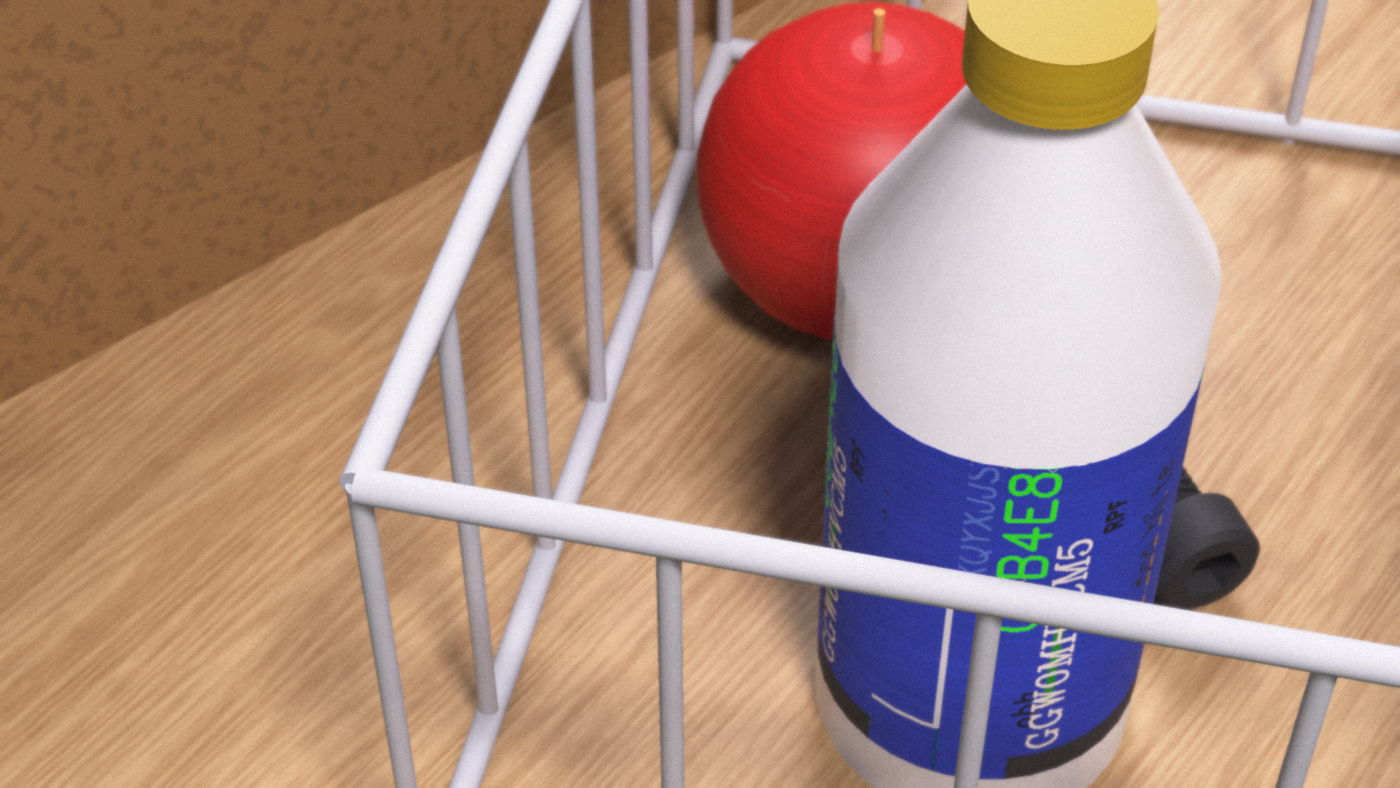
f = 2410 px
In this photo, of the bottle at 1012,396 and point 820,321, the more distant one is point 820,321.
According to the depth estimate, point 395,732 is 0.428 metres from the camera.
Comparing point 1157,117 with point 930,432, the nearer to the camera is point 930,432.
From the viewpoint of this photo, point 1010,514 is 0.420 metres away.
